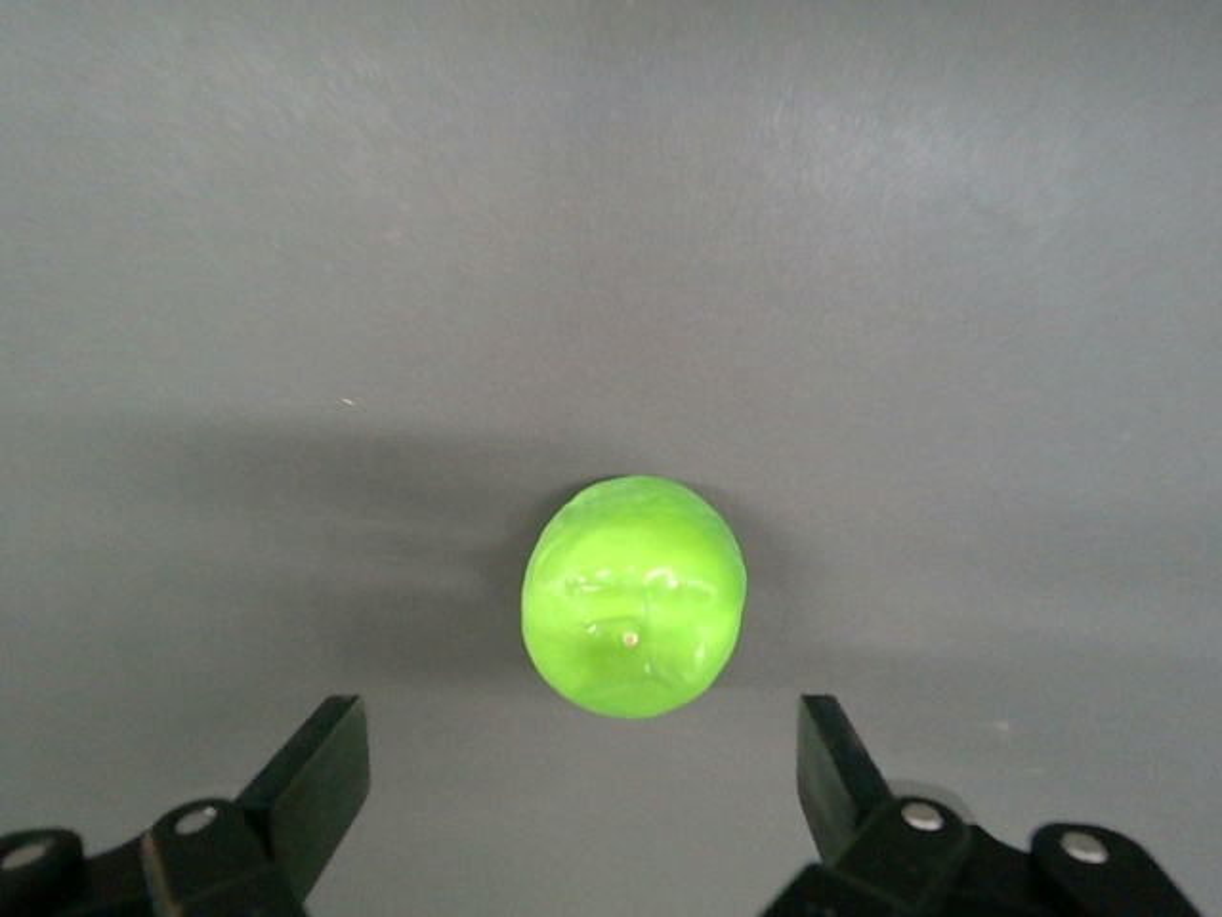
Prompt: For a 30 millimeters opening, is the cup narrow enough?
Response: not in this picture

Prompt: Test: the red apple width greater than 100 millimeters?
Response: no red apple visible

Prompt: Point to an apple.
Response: 632,597

